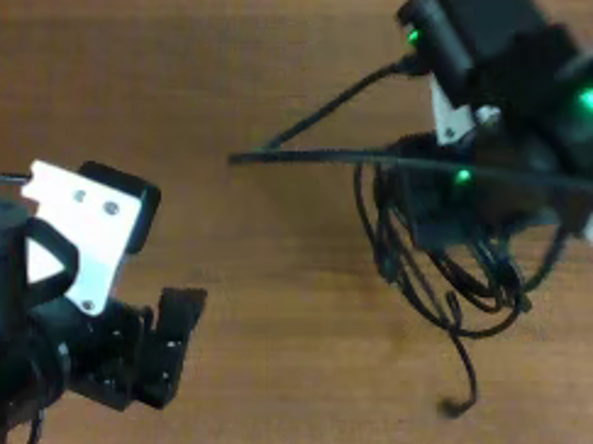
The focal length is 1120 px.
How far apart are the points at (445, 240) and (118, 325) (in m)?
0.189
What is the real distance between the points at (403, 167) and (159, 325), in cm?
16.4
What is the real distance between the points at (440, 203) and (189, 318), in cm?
15.6
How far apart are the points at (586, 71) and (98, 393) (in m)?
0.320
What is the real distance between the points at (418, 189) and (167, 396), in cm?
18.5
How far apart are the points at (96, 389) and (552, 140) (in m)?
0.296
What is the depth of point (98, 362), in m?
0.615
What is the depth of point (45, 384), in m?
0.564
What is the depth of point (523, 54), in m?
0.522
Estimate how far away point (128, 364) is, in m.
0.608
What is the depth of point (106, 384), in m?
0.617
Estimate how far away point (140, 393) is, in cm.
63.7
